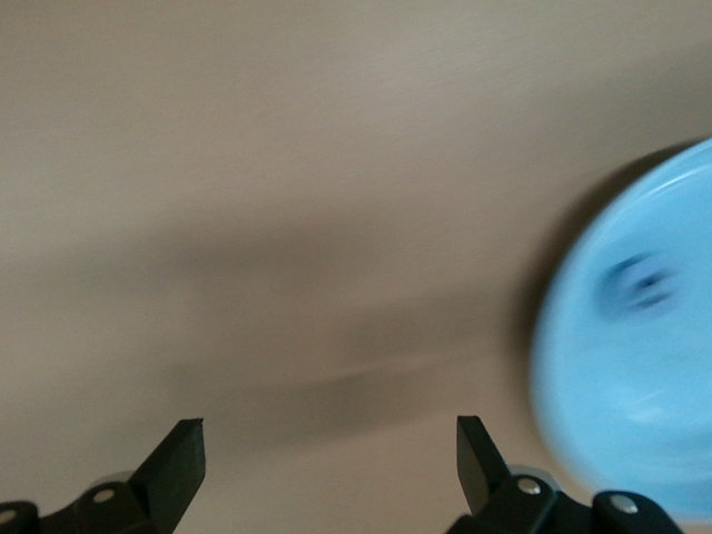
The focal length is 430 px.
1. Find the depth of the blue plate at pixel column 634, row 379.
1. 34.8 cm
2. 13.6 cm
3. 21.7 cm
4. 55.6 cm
3
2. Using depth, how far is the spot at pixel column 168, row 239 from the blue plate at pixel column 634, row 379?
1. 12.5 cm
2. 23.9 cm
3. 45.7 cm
2
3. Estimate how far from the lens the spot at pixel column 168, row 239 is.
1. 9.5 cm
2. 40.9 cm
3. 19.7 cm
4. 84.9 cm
3
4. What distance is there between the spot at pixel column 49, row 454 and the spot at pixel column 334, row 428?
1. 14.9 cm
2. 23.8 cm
1
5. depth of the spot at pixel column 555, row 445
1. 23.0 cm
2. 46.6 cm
1
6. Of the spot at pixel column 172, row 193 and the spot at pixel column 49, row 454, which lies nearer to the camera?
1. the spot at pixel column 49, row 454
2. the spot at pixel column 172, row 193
2
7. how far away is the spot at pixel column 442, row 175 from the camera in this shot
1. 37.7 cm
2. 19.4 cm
2
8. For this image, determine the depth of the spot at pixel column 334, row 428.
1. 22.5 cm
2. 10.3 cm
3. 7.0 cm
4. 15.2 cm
1
